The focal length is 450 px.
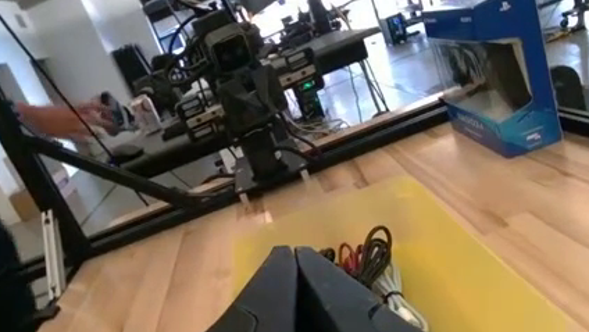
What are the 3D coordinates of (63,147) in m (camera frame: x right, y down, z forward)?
(-0.379, -0.030, 0.702)

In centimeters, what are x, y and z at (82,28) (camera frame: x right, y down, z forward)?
(-246.7, -160.0, 506.1)

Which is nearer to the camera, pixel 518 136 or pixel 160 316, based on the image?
pixel 160 316

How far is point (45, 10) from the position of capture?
16.130ft

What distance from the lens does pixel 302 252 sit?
103 millimetres

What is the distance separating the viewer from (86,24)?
5.060m

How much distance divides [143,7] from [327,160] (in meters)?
5.066

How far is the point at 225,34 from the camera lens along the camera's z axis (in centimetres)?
54.8

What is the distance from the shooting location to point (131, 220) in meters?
0.811

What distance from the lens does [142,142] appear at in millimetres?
1247

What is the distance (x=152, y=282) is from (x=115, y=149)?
0.677 meters

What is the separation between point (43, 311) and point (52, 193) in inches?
8.18

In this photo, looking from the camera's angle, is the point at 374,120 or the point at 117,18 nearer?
the point at 374,120

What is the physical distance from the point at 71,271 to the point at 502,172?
2.176 feet

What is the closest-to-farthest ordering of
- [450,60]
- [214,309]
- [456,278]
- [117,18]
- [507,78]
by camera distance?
[456,278] < [214,309] < [507,78] < [450,60] < [117,18]

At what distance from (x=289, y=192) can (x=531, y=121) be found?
342mm

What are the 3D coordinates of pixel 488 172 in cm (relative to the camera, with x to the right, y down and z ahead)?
(22.6, 0.9, 55.0)

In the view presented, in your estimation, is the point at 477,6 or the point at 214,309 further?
the point at 477,6

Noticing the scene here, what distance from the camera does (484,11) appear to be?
512 mm

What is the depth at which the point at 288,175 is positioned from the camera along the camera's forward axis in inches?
29.34

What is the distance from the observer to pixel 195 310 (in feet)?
1.577

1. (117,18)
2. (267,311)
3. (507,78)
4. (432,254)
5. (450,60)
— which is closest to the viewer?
(267,311)

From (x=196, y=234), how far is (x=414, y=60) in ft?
16.979
